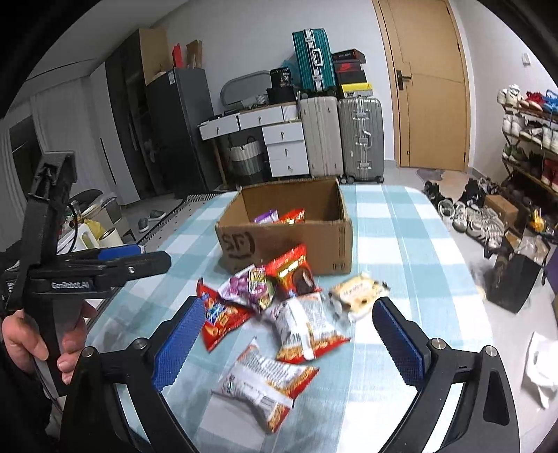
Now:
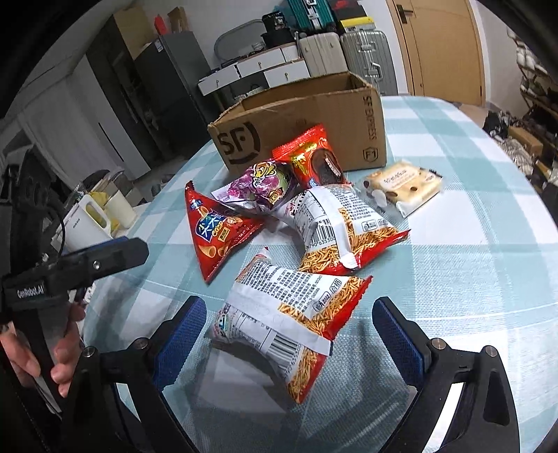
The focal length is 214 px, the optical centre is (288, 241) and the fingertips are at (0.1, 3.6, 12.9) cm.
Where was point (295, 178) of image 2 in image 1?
[279, 288]
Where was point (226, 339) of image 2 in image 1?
[230, 394]
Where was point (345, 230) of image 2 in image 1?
[307, 336]
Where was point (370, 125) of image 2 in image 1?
[341, 247]
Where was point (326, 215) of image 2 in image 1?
[296, 327]
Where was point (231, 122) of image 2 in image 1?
[234, 228]
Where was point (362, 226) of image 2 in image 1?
[319, 334]
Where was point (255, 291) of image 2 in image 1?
[251, 371]
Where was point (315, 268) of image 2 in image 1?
[287, 357]
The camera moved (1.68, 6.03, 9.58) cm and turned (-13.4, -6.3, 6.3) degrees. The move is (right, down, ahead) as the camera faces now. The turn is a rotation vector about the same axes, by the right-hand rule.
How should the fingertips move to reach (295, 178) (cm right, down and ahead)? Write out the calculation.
Match in image 1: (279, 288)
Lens distortion: small
With the camera's turn undone = (279, 288) rotated by (13.4, 6.3, -6.3) degrees = (305, 237)
Disparity in y = 237 - 178 = 59 px
Pixels from centre = 237 - 241 = -4 px
Depth = (focal length * move down - pixels from centre * move ahead) / disparity = (214 * 6.03 - (-4) * 9.58) / 59 = (1290.42 - (-38.32)) / 59 = 1328.74 / 59 = 22.5 cm
Right of the camera = (x - centre x) * depth / focal length = (295 - 288) * 22.5 / 214 = 0.7 cm
Down from the camera = (y - centre y) * depth / focal length = (178 - 241) * 22.5 / 214 = -6.6 cm
From the fingertips = (right, down, depth) - fingertips = (0.7, -6.6, 22.5) - (0.1, 3.6, 12.9) = (0.6, -10.2, 9.6) cm
Between the fingers? no
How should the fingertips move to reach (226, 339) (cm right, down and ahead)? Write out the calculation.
Match in image 1: (230, 394)
Lens distortion: too large to triangulate
Depth ≈ 13.5 cm
Right of the camera ≈ -4.4 cm
Down from the camera ≈ 6.9 cm
From the fingertips = (right, down, depth) - fingertips = (-4.4, 6.9, 13.5) - (0.1, 3.6, 12.9) = (-4.5, 3.3, 0.6) cm
Between the fingers? no
